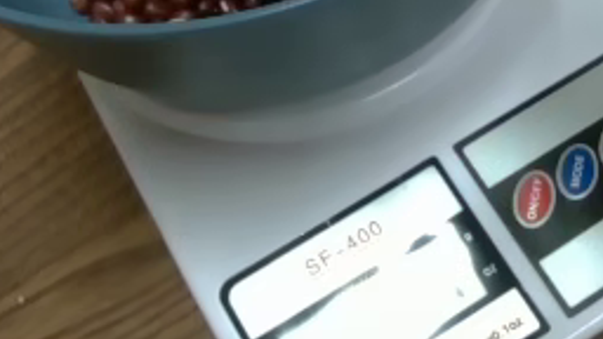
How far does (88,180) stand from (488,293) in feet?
0.432

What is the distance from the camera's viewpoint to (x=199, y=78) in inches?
6.45

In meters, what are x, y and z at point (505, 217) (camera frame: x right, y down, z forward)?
(0.054, 0.013, 0.198)

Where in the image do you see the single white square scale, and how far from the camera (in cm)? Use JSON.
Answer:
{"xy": [173, 158], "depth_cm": 22.6}

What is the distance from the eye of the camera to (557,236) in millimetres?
194

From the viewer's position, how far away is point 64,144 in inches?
10.33

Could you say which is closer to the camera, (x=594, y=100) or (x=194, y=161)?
(x=594, y=100)

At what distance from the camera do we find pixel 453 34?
0.219m

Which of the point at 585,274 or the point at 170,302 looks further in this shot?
the point at 170,302

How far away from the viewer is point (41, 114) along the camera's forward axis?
0.884 feet

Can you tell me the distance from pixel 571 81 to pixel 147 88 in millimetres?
112

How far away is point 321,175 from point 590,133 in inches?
2.94

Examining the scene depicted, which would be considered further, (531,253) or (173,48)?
(531,253)

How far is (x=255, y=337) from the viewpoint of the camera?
201 millimetres

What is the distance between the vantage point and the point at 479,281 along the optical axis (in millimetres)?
194

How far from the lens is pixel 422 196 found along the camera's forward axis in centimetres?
20.4

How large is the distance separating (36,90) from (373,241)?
13.3cm

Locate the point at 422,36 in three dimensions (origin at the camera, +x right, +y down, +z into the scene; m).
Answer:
(0.028, -0.031, 0.177)
